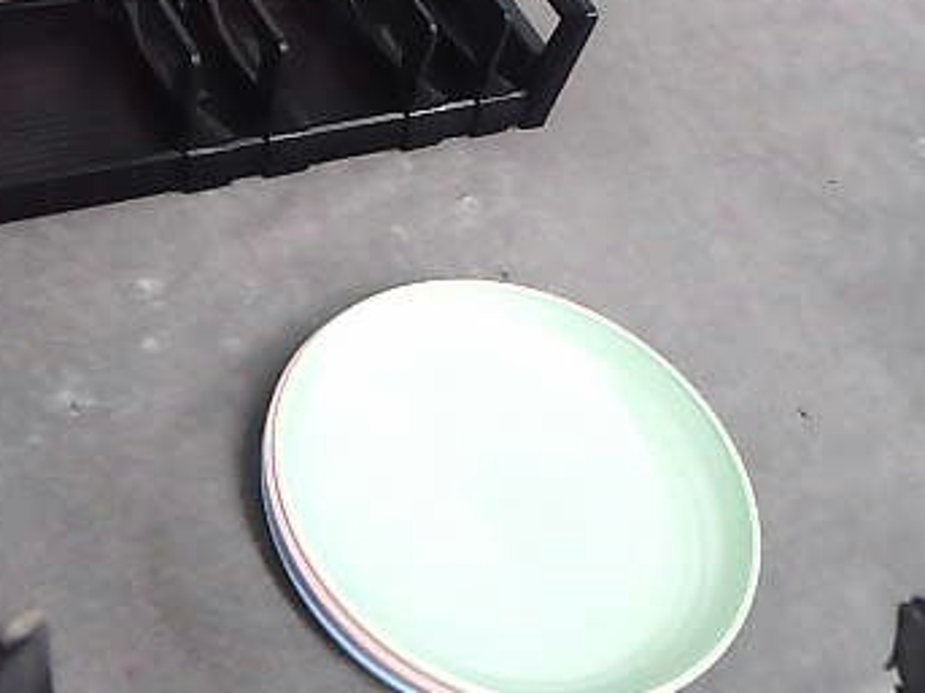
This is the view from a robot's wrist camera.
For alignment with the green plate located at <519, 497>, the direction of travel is right.
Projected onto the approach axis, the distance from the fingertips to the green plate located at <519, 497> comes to 36 cm.
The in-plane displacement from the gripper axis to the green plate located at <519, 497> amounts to 2 cm to the right and 17 cm down.
